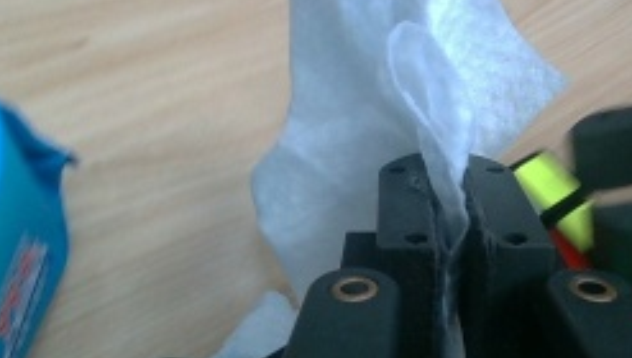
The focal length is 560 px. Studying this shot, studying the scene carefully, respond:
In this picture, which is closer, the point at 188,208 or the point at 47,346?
the point at 47,346

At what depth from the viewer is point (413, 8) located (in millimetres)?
90

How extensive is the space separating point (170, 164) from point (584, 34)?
0.779ft

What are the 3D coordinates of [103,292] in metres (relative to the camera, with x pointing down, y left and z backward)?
(0.033, 0.061, -0.169)

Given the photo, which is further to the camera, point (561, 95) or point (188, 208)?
point (561, 95)

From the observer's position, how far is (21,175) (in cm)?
13.1

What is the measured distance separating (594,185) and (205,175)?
128 mm

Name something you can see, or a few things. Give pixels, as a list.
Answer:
- crinkled white wipe (397, 85)

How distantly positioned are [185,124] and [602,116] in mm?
143

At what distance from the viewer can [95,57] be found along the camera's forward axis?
224 millimetres

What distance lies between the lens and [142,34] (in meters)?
0.24

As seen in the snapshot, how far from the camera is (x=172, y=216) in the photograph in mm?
188

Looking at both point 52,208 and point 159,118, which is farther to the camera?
point 159,118

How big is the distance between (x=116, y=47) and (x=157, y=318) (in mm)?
116

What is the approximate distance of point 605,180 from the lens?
5.98 inches

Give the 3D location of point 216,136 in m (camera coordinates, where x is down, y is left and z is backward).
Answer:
(-0.015, 0.036, -0.211)

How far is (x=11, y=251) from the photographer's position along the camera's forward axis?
0.13m

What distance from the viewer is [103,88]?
216 millimetres
